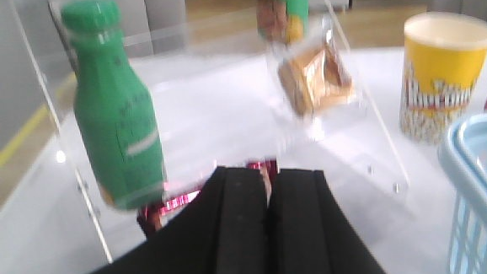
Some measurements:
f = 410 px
Estimate the actual length of the green bottle located at column 115, row 115. In m, please. No need to be exact. Format: JSON
Answer: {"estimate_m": 0.19}
How far is the green bottle located at column 115, row 115 to the yellow popcorn cup located at column 446, row 45, in m? No need to be exact. Format: JSON
Answer: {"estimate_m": 0.42}
How far is the green bottle located at column 115, row 115 from me, looking through this camera, in m? No need to be exact. Format: JSON
Answer: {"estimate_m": 0.35}
